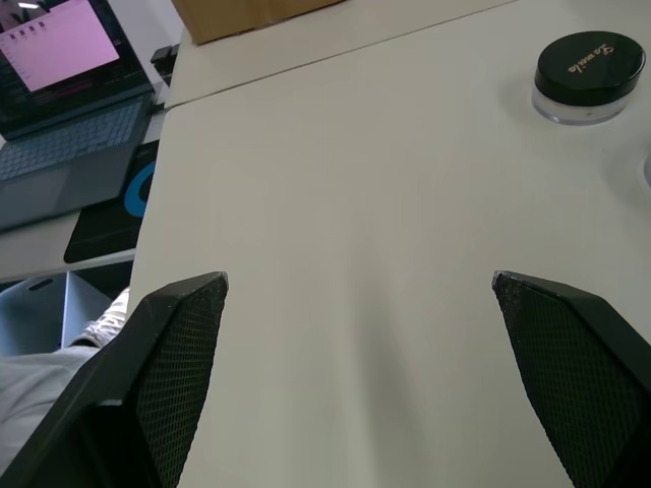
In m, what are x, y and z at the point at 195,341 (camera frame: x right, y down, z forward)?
(-0.025, 0.019, 0.078)

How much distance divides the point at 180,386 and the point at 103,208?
0.549m

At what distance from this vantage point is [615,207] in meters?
0.195

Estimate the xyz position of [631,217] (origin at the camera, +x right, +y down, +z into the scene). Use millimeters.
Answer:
(150, -12, 189)

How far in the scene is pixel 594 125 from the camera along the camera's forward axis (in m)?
0.226

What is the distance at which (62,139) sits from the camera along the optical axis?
2.248 feet

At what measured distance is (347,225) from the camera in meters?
0.242

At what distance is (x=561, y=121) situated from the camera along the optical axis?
230 millimetres

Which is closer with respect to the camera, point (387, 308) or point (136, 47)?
point (387, 308)

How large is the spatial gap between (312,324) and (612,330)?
15.8 cm

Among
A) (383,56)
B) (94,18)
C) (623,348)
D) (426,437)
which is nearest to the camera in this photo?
(623,348)

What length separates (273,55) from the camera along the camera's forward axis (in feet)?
1.256

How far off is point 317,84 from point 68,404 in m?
0.324

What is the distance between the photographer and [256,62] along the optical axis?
385mm

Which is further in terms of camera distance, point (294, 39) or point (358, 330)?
point (294, 39)

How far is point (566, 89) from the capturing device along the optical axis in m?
0.218

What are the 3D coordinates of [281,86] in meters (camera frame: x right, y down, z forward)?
(-0.037, -0.138, 0.353)

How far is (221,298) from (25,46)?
0.781 metres

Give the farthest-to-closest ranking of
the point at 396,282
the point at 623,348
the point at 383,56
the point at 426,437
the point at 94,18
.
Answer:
the point at 94,18
the point at 383,56
the point at 396,282
the point at 426,437
the point at 623,348

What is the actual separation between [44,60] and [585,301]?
2.738ft

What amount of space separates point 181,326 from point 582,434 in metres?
0.073

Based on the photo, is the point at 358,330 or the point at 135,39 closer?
the point at 358,330

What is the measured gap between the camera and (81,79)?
67.4 cm
